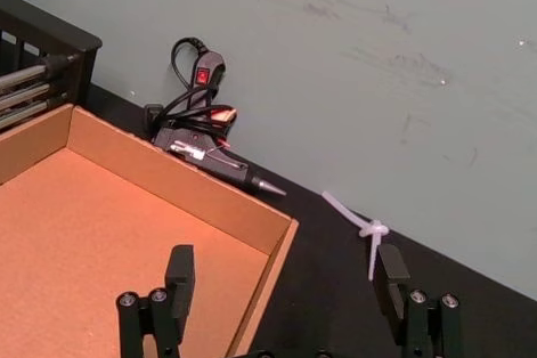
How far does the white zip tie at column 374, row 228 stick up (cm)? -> 2.1 cm
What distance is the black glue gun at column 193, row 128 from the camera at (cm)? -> 39.2 cm
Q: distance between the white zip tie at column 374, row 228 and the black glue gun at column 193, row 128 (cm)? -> 18.1 cm
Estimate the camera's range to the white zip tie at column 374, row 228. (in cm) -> 39.2 cm
